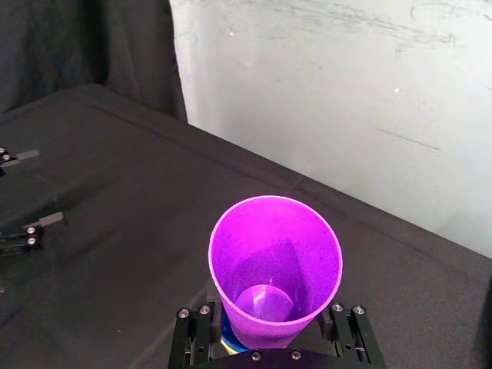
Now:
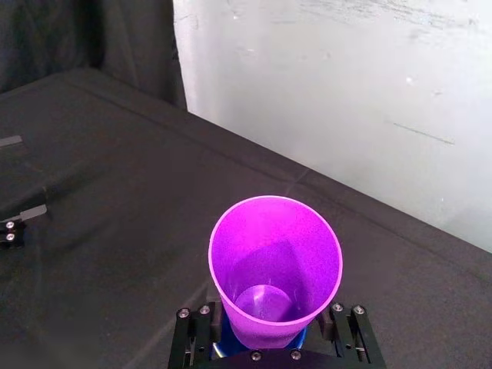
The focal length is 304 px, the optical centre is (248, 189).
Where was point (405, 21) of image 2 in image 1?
[391, 36]
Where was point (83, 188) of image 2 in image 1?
[91, 198]
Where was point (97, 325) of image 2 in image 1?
[108, 324]
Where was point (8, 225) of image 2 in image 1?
[29, 230]
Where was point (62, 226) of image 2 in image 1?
[73, 233]
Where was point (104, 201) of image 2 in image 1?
[112, 209]
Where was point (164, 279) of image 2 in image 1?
[170, 280]
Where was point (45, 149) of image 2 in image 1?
[55, 162]
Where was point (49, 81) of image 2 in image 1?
[56, 97]
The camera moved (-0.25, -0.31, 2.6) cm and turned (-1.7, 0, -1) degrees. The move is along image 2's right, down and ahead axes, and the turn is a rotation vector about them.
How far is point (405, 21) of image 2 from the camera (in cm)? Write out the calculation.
In image 1: (391, 36)
Lens distortion: small
Corrected for the turn = (391, 36) rotated by (1.7, 0, 1) degrees = (396, 27)
Disparity in x = 396 - 405 = -9 px, too small to triangulate
Depth ≈ 47.5 cm
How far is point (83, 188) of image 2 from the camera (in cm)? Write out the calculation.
In image 1: (91, 198)
Lens distortion: small
Corrected for the turn = (91, 198) rotated by (1.7, 0, 1) degrees = (91, 186)
Disparity in x = 91 - 83 = 8 px, too small to triangulate
Depth ≈ 40.8 cm
